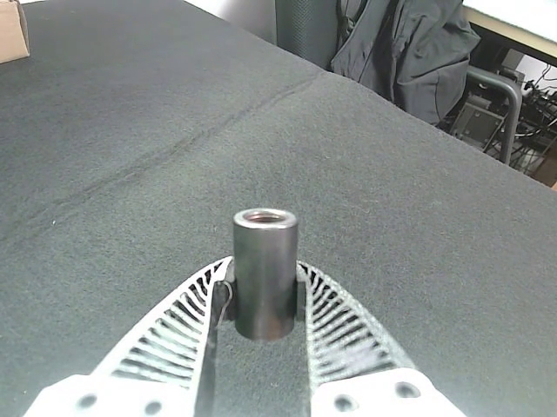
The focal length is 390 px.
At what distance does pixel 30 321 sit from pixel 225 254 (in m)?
0.120

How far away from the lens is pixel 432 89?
0.816m

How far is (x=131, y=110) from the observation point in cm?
36.8

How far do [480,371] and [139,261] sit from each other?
22.7 centimetres

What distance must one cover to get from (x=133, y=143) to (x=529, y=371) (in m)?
0.335

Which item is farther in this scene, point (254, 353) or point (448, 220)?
point (448, 220)

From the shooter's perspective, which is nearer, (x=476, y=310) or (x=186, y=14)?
(x=476, y=310)

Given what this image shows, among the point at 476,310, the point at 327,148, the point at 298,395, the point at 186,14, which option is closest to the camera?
the point at 298,395

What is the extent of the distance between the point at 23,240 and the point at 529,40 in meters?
0.894

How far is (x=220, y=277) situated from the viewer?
12.1 cm

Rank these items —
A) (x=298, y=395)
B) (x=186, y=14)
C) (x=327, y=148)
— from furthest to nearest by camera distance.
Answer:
(x=186, y=14)
(x=327, y=148)
(x=298, y=395)

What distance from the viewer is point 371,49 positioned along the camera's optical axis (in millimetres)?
756

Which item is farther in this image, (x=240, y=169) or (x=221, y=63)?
(x=221, y=63)

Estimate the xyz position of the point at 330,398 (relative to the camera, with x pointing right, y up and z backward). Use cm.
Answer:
(1.1, -3.8, -7.6)

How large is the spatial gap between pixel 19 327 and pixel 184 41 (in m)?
0.374

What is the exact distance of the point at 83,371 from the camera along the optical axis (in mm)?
209

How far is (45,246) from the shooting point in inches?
10.07

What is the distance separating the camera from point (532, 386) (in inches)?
9.60

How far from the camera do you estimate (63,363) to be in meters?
0.209

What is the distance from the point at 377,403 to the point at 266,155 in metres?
0.294

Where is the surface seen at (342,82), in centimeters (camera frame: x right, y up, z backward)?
(8.1, 14.5, -47.3)

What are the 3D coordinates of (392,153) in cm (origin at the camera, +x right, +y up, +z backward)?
(11.6, 4.9, -39.0)

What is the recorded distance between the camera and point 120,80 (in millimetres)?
399
